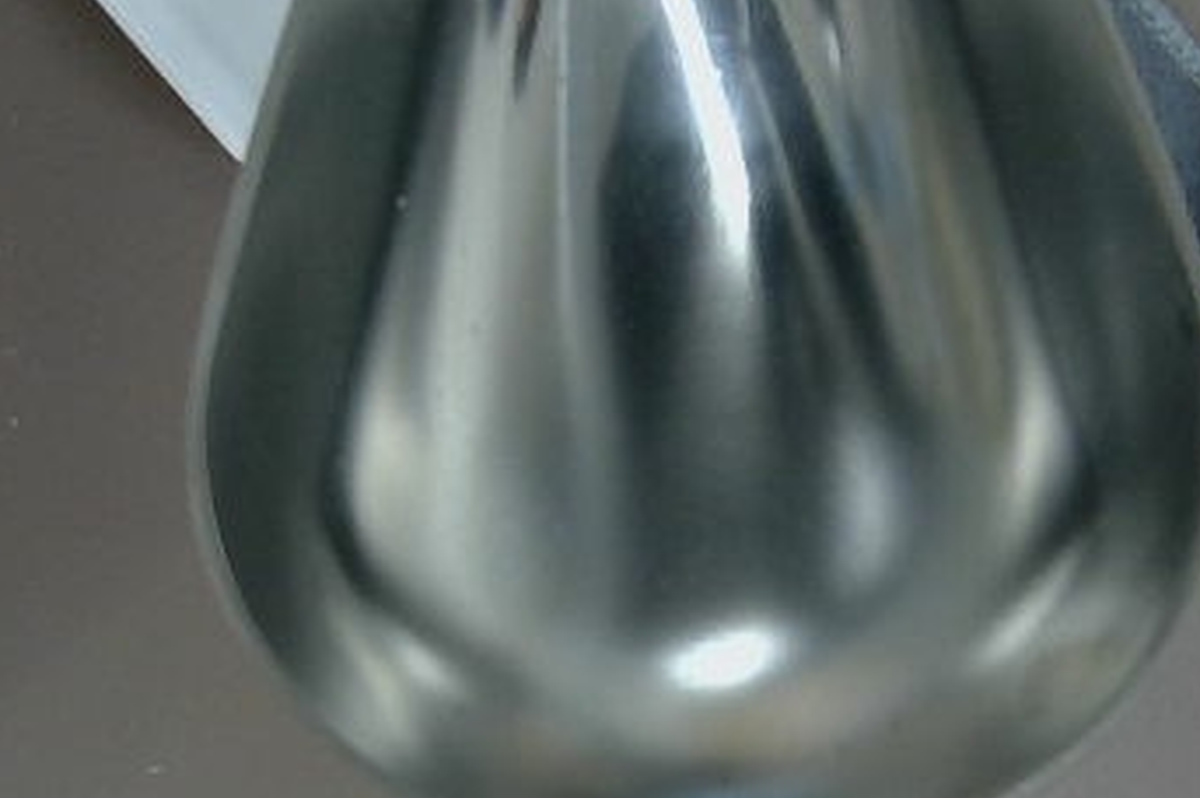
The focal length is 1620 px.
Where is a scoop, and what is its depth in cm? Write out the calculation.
Position in the image: (704, 372)
Opposite edges: (225, 580), (1187, 580)
Apparent size = 1187 - 225 = 962 px
Physical size ≈ 8.9 cm
Distance from the camera = focal length × physical size / apparent size = 1620 × 8.9 / 962 = 15.0 cm
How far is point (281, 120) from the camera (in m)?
0.159
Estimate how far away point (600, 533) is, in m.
0.135
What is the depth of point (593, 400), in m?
0.138
